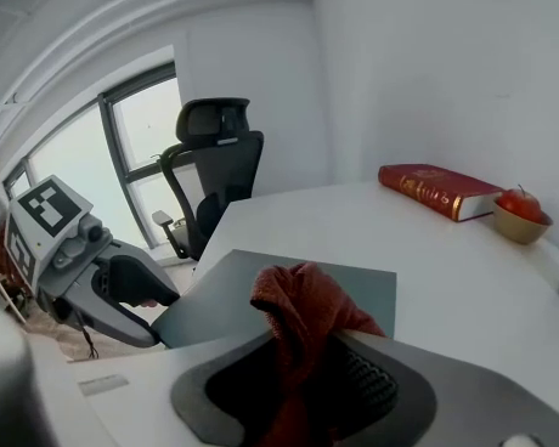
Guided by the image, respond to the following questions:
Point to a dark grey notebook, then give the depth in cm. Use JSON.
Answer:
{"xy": [222, 295], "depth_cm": 18.7}

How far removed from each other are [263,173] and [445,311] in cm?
151.1

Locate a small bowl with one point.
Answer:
(519, 222)

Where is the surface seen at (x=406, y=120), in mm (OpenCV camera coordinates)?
(426, -373, 512)

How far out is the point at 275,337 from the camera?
8.2 centimetres

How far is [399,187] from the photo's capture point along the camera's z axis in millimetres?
390

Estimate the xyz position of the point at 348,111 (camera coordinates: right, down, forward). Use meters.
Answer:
(0.375, -0.662, 0.942)

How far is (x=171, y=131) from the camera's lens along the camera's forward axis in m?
1.573

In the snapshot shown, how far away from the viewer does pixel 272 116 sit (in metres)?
1.332

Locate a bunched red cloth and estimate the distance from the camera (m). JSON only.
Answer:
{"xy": [295, 300], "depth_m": 0.093}

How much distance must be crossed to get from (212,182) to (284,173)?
2.410ft

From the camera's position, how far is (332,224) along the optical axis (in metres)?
0.314

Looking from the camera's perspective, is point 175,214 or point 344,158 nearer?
point 344,158

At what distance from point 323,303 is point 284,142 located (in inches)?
58.81

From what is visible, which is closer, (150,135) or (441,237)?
(441,237)

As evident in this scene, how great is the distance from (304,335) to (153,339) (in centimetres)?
15.9

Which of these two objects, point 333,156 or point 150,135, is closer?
point 333,156

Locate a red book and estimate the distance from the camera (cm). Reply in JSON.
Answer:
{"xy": [438, 190], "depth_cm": 27.2}

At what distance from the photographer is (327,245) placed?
0.847ft

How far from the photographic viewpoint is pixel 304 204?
0.420 m

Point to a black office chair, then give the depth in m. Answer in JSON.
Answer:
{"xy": [210, 160], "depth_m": 0.829}

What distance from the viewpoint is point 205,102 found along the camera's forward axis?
629 millimetres
